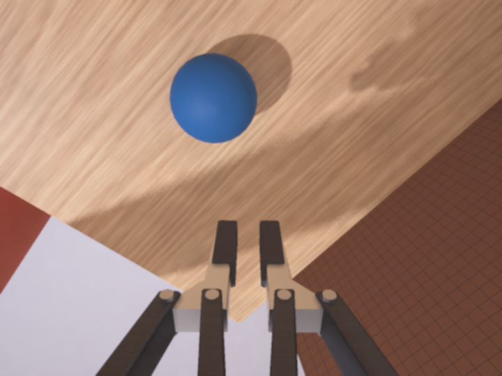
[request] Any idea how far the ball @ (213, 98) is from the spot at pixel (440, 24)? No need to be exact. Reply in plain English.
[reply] Straight line: 0.21 metres.
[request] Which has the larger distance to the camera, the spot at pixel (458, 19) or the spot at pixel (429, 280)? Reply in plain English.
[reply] The spot at pixel (429, 280) is more distant.
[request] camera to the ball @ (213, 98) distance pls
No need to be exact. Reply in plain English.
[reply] It's 0.21 metres away.
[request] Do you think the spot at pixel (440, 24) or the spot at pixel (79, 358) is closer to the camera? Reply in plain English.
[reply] I'd say the spot at pixel (440, 24).
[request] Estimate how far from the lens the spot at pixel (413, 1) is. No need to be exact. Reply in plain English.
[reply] I'd say 0.27 metres.
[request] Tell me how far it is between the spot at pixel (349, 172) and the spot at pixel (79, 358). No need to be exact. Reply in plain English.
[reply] Approximately 1.64 metres.
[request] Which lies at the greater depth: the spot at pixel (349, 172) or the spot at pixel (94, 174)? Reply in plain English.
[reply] The spot at pixel (349, 172) is the more distant one.
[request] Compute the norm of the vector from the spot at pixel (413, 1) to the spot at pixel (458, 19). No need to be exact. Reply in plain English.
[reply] My estimate is 0.05 metres.
